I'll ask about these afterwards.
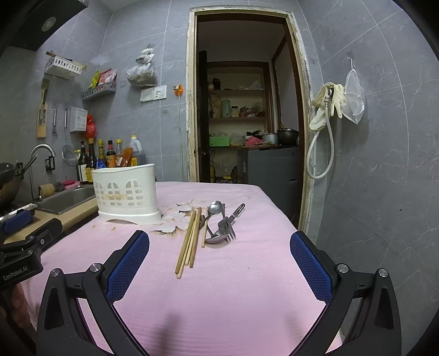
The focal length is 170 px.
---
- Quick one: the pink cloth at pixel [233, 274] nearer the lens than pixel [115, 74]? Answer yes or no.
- Yes
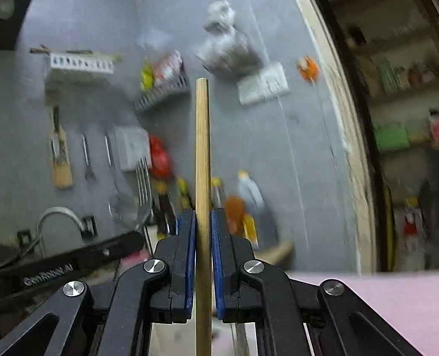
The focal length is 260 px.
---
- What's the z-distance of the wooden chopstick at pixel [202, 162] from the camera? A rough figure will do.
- 13 cm
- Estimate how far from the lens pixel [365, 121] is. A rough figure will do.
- 129 cm
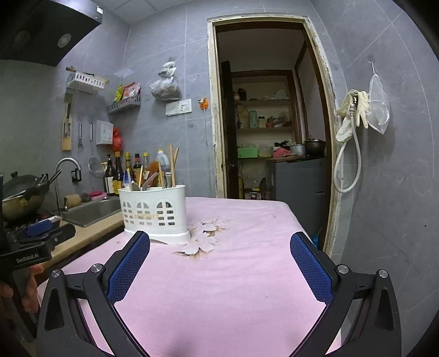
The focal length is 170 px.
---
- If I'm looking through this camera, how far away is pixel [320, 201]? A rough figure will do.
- 120 cm
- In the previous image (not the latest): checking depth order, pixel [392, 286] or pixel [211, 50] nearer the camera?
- Pixel [392, 286]
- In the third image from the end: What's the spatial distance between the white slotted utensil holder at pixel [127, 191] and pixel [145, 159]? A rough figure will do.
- 64 cm
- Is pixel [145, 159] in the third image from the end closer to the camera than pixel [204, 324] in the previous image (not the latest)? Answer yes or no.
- No
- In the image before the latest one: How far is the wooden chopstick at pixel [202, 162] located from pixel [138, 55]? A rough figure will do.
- 115 cm
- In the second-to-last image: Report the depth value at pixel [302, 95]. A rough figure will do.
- 70 cm
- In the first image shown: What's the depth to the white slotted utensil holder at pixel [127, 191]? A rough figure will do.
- 33 cm
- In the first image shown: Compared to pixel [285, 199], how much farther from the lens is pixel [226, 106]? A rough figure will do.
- 70 cm
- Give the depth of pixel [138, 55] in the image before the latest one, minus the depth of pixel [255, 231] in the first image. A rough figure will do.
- 76 cm
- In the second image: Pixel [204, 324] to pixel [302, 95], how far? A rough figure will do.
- 72 cm
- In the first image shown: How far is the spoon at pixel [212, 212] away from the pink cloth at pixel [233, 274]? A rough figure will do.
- 21 cm
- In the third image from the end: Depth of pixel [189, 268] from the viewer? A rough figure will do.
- 21 cm
